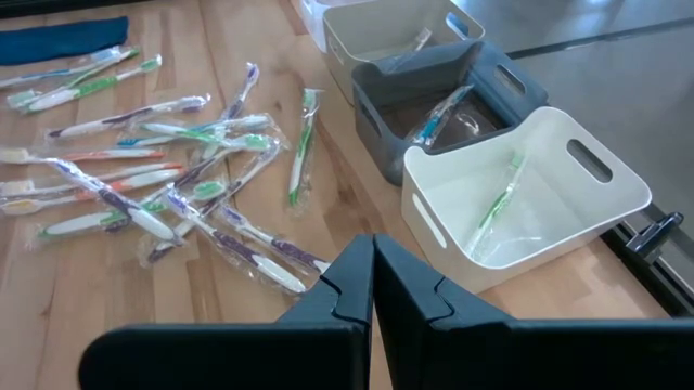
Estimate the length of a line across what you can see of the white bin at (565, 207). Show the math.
Actual size ≈ 20.6 cm
Opposite edges: (414, 234), (605, 147)
Size in pixels = sqrt((605 - 414)^2 + (234 - 147)^2) = 210 px
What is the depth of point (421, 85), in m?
0.47
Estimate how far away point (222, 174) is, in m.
0.41
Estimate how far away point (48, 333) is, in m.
0.30
